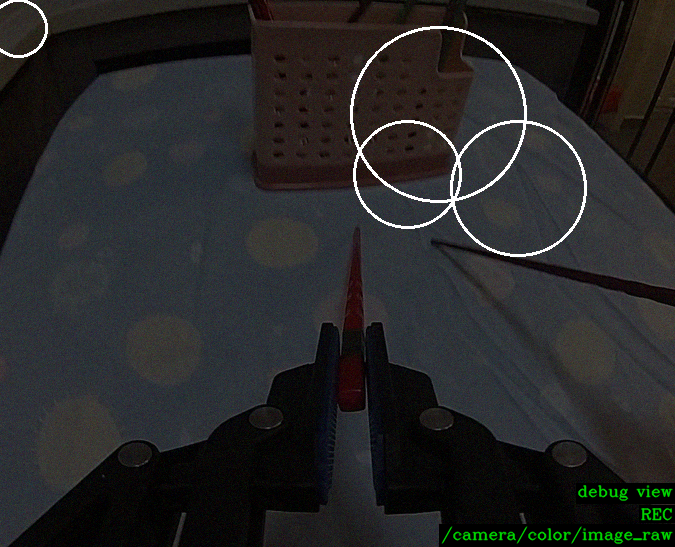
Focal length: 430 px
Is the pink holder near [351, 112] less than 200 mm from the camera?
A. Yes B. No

B

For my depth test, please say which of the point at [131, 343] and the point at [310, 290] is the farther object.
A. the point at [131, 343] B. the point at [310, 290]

B

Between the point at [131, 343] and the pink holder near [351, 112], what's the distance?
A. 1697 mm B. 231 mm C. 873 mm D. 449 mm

B

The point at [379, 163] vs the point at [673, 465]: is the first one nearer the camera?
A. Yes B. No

B

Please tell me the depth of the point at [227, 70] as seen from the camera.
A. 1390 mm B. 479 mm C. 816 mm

B

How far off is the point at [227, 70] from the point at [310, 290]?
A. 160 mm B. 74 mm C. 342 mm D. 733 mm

C

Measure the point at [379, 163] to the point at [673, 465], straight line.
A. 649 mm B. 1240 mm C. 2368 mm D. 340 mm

D

